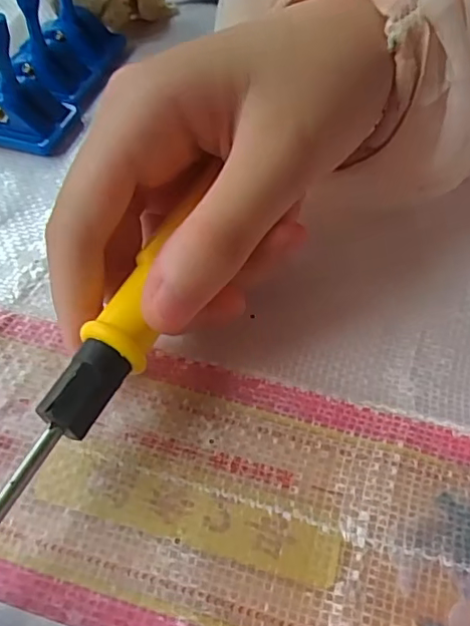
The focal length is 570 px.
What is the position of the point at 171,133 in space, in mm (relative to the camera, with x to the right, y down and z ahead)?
(-16, -43, 138)

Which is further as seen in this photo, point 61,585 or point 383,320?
point 383,320

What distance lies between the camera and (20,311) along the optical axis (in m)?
0.172

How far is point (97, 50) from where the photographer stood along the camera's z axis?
0.276m

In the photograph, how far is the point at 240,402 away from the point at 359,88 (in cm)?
8.9

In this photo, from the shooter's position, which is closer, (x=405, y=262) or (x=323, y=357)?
(x=323, y=357)

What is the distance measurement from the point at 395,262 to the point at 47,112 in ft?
0.507

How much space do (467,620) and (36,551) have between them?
0.321 ft

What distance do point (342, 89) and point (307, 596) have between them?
0.400ft

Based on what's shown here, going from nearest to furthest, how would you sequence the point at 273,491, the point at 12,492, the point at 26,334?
1. the point at 12,492
2. the point at 273,491
3. the point at 26,334

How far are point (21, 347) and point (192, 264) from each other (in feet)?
0.213

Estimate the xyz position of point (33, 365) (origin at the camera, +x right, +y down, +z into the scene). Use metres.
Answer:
(-0.058, 0.015, 0.160)

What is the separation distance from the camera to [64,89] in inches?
9.97

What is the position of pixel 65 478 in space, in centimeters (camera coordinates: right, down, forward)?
(-4.2, 4.1, 13.8)

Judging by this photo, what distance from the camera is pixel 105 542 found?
130mm

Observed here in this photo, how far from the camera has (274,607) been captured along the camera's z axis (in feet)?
0.408

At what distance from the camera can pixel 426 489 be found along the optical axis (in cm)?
14.5

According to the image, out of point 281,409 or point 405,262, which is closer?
point 281,409

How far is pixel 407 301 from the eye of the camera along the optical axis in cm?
19.0

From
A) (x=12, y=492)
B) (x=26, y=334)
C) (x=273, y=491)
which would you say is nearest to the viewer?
(x=12, y=492)

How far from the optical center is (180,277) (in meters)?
0.133

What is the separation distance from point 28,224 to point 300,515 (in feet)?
0.450

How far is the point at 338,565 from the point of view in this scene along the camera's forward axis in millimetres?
131
